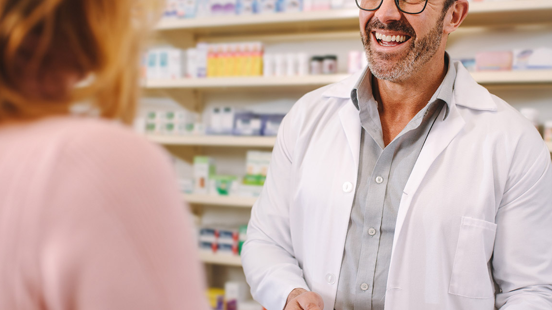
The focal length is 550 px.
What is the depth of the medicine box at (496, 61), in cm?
259.8
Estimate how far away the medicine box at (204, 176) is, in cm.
321.7
